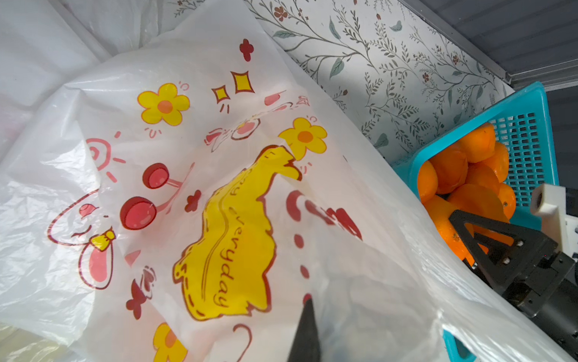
Q1. Along the viewing direction, how far away is the point at (427, 7) (m)?
A1. 0.39

Q2. Along the viewing direction, how far away is the point at (455, 147) (m)?
A2. 0.34

Q3. Along the viewing direction, how far away is the point at (40, 182) (m)?
A3. 0.21

